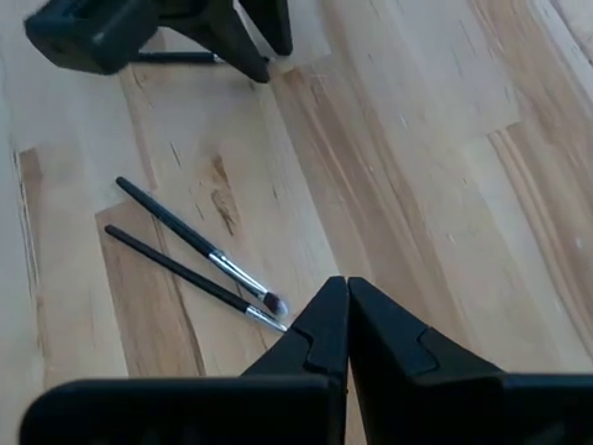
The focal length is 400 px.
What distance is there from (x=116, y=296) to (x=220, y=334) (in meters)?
0.07

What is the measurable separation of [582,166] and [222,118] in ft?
0.69

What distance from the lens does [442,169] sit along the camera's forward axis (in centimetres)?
22.4

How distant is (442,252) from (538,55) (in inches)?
5.20

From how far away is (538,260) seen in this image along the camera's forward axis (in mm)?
204

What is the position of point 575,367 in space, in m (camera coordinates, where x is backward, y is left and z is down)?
(-0.189, -0.137, 0.071)

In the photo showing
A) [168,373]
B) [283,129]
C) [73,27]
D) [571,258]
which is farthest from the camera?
[283,129]

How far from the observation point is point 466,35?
0.24m

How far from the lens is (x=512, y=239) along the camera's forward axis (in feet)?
0.68

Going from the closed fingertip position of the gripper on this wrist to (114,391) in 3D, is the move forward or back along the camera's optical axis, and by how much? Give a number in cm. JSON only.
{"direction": "back", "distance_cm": 7.4}

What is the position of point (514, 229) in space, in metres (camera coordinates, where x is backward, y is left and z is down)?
(-0.209, -0.117, 0.004)

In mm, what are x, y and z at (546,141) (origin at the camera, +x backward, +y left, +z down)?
(-216, -139, -45)

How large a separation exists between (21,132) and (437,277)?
0.952 ft

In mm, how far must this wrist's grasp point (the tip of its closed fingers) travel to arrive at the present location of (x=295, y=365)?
50

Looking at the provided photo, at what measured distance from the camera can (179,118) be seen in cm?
26.3

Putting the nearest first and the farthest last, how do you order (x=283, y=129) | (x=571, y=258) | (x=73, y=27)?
(x=73, y=27)
(x=571, y=258)
(x=283, y=129)

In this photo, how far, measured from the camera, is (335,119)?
24.3cm

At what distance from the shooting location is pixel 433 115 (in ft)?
0.76

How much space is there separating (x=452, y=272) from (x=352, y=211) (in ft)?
0.21

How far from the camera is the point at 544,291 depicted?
20.0 cm

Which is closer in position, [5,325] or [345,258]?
[345,258]

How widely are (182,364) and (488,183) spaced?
0.20 meters

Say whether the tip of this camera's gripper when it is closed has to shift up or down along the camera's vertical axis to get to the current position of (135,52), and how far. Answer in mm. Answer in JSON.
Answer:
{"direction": "up", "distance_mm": 87}

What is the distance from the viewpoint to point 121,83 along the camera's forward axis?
0.28 meters

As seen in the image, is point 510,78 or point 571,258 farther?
point 510,78

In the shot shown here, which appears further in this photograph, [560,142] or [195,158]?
[195,158]

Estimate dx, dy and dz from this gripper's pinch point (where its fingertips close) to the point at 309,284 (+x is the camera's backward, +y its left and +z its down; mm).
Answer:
(-114, 8, 16)
